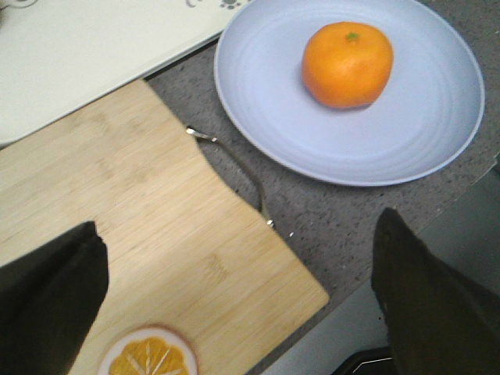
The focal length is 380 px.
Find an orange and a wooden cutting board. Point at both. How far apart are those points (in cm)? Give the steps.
Orange: at (348, 58), depth ≈ 29.5 cm
Wooden cutting board: at (200, 267), depth ≈ 26.1 cm
Difference across the image ≈ 18.7 cm
Depth difference = 29.5 - 26.1 = 3.4 cm
Distance = sqrt(difference across the image^2 + depth difference^2) = sqrt(18.7^2 + 3.4^2) = 19.0 cm
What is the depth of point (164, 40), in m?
0.372
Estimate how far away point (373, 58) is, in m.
0.296
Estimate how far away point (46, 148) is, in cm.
29.9
